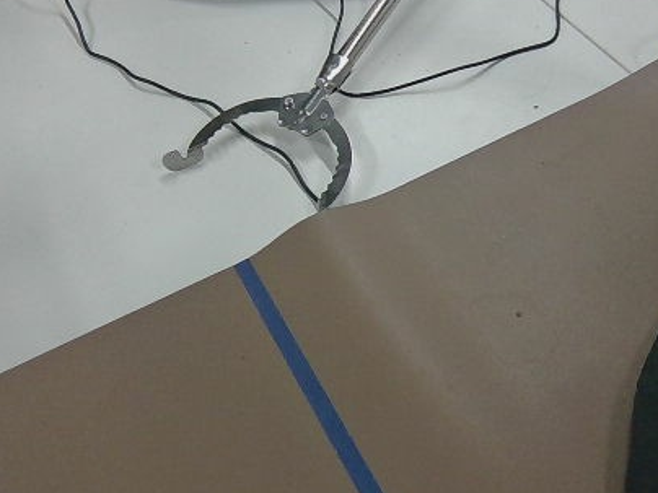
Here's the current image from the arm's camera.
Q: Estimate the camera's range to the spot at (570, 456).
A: Around 37.5 cm.
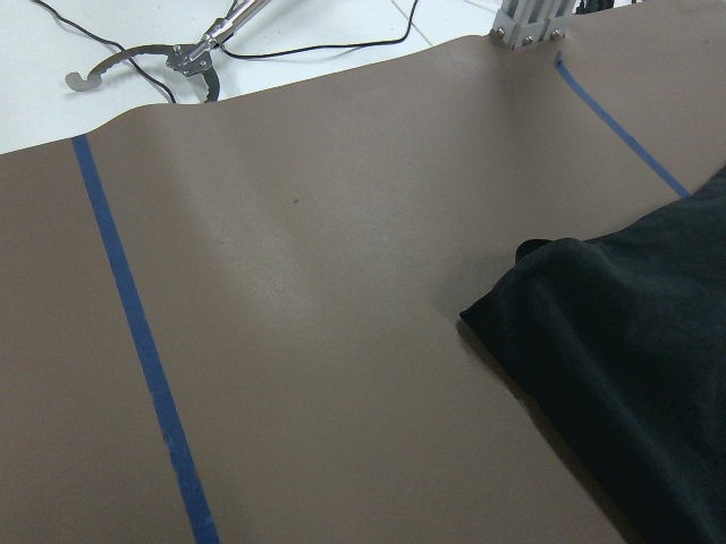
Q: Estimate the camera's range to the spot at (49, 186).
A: Around 35.2 cm.
